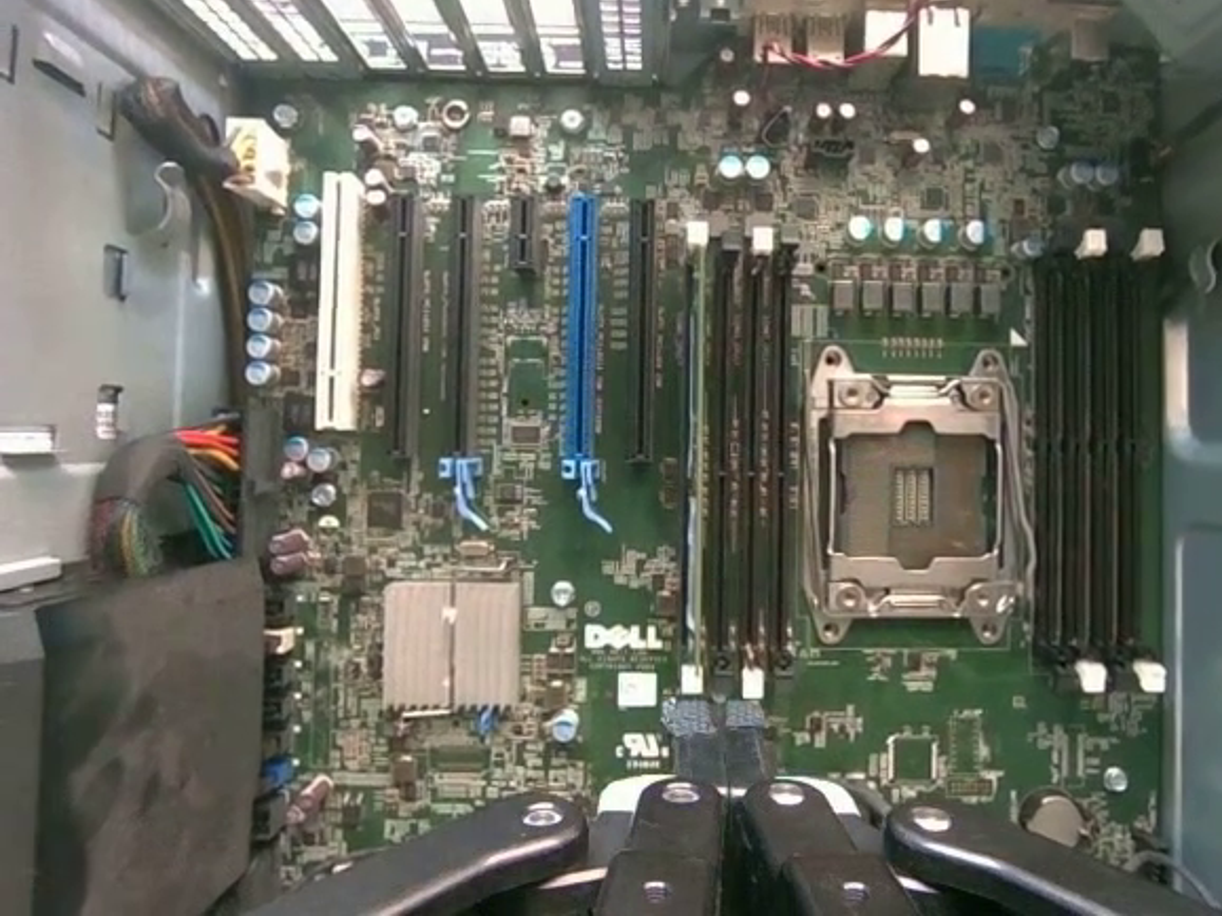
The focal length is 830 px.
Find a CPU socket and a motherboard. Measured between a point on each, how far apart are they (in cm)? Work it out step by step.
CPU socket: pixel (908, 473), depth ≈ 29.3 cm
Motherboard: pixel (663, 389), depth ≈ 29.4 cm
Difference across the image ≈ 9.1 cm
Depth difference = 29.4 - 29.3 = 0.1 cm
Distance = √(difference across the image² + depth difference²) = √(9.1² + 0.1²) = 9.1 cm
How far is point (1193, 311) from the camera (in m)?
0.289
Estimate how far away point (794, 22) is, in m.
0.286
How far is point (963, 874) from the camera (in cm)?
8.1
